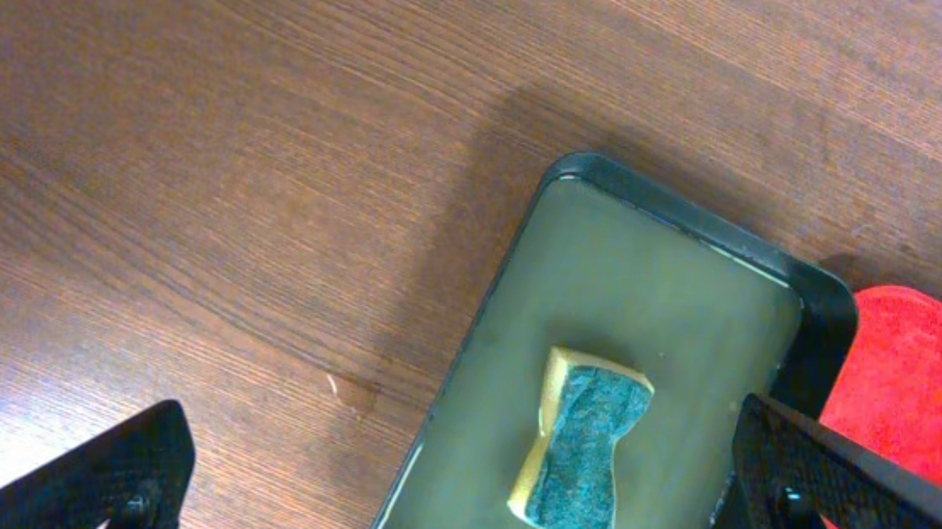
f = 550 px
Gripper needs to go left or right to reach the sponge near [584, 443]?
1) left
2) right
2
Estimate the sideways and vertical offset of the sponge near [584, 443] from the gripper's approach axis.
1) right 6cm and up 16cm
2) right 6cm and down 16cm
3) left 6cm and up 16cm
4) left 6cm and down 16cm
2
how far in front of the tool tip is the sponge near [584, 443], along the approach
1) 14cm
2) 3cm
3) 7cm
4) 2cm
1
